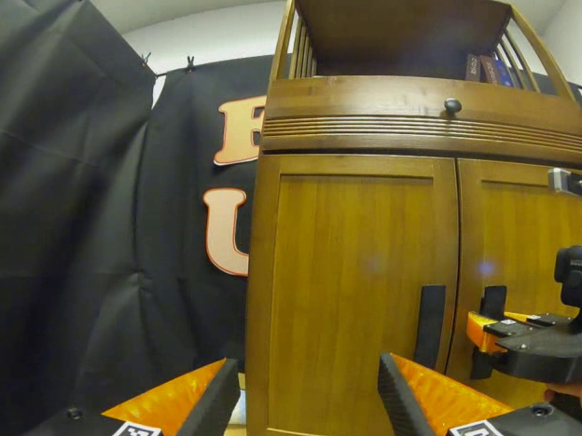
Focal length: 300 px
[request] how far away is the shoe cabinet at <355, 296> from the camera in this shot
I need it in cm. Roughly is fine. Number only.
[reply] 35
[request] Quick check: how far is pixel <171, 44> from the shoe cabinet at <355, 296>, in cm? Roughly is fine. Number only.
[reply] 172
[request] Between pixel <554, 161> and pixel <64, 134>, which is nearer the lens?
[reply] pixel <554, 161>
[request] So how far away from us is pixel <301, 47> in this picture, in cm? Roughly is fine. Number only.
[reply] 66
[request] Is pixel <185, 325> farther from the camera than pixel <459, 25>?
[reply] Yes
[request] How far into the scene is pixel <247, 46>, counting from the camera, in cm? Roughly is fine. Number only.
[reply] 119
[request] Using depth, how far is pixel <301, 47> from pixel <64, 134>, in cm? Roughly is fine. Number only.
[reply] 75
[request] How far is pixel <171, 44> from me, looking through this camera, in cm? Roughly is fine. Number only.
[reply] 130
